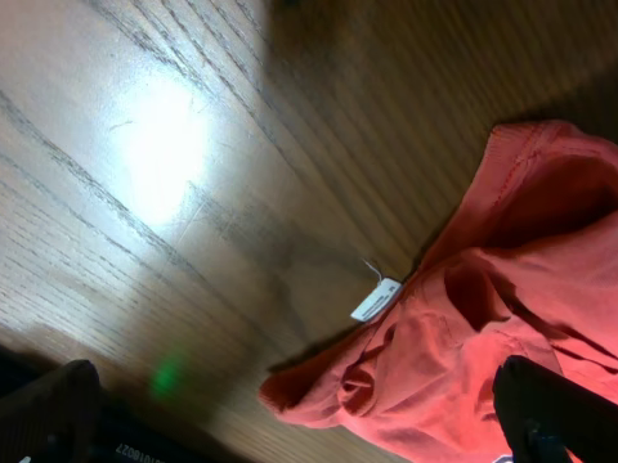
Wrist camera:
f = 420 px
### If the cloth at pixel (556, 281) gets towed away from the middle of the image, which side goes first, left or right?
Right

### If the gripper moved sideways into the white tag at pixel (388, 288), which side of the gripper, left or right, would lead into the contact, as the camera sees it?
Right

